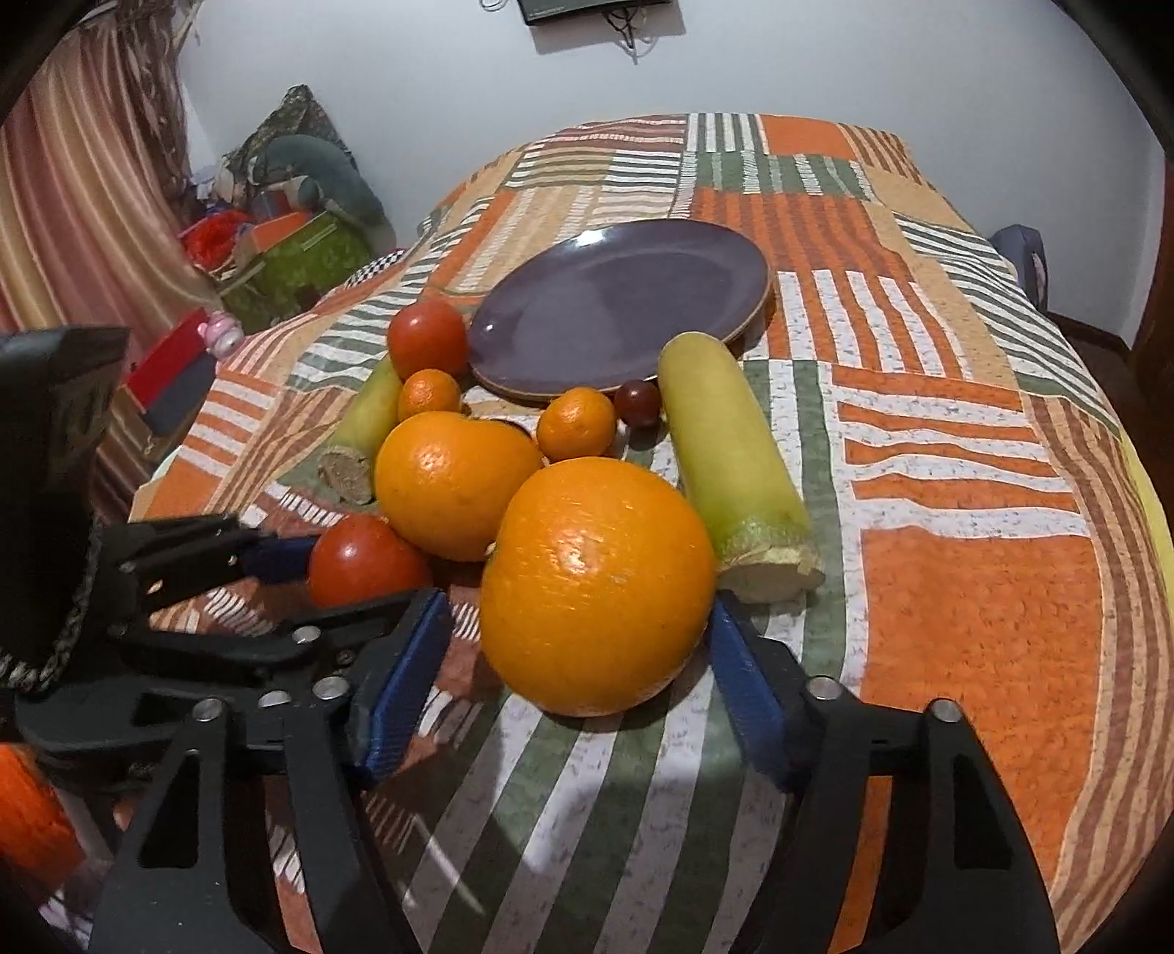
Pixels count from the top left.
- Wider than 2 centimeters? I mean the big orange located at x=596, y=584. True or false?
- True
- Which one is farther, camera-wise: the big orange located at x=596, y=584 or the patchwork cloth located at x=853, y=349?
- It would be the patchwork cloth.
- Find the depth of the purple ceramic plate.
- Around 26.8 centimeters.
